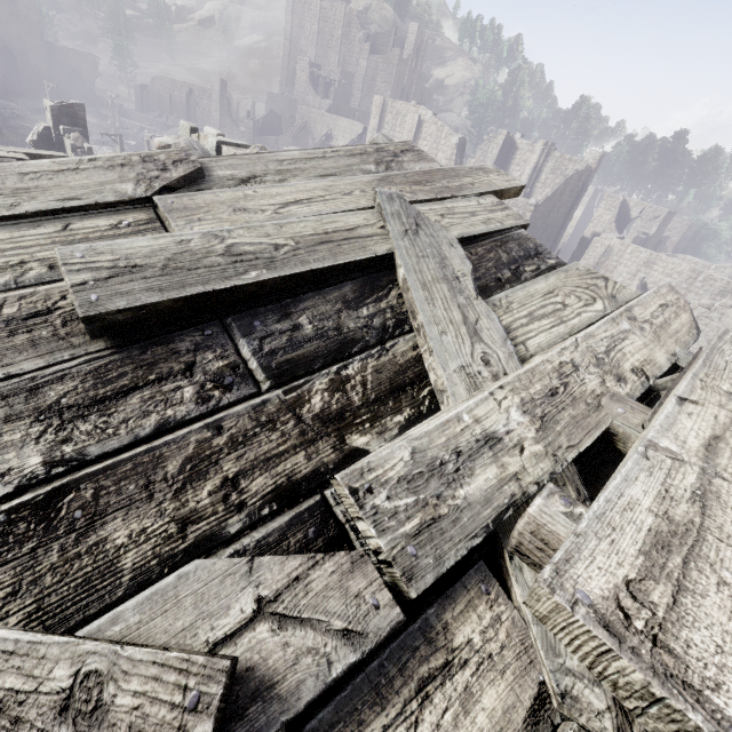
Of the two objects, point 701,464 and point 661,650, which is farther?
point 701,464

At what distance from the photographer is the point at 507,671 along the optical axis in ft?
4.57

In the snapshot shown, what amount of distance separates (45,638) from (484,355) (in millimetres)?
2201

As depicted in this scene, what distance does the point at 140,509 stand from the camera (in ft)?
4.87

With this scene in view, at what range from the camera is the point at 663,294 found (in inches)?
132

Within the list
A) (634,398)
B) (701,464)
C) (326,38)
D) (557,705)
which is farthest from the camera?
(326,38)

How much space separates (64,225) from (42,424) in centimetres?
145

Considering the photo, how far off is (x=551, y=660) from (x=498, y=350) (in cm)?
153

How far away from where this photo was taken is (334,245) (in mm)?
2588

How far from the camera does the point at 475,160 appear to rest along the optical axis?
1641 inches

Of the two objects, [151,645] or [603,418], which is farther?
[603,418]

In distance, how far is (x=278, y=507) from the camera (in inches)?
63.0

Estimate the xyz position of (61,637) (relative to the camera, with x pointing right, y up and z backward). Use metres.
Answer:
(-0.85, -0.76, -1.02)

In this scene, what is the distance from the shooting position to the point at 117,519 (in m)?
1.45

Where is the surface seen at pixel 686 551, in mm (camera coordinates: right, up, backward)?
(1028, -596, -1173)

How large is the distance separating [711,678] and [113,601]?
1776 millimetres

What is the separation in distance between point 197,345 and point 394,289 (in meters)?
1.36

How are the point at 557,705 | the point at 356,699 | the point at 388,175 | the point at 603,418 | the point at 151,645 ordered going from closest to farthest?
the point at 151,645 < the point at 356,699 < the point at 557,705 < the point at 603,418 < the point at 388,175

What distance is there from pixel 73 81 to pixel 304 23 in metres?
35.9

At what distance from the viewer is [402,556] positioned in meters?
1.43

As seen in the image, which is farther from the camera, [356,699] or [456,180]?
[456,180]

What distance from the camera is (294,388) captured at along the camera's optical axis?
1.97 metres

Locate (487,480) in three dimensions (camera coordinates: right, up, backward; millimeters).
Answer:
(572, -539, -1718)
